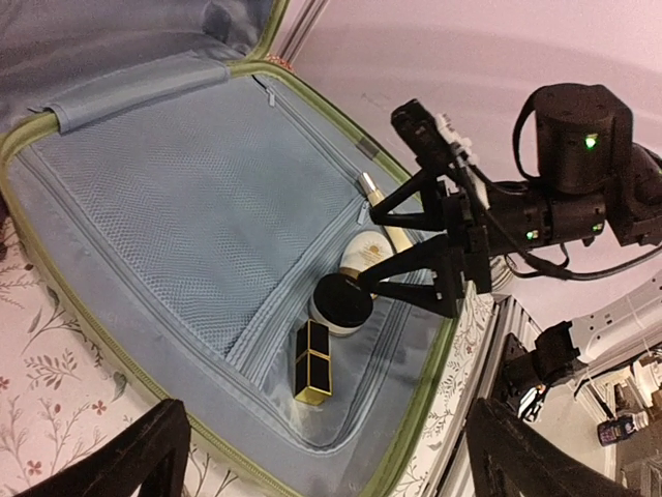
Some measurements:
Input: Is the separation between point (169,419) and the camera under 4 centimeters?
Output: no
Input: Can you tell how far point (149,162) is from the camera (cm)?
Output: Looks like 30.0 centimeters.
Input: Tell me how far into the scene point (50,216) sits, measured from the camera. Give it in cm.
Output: Roughly 20.7 centimeters from the viewpoint.
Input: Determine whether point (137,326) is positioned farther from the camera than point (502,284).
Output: no
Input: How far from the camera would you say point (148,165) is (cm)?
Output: 29.7 centimeters from the camera.
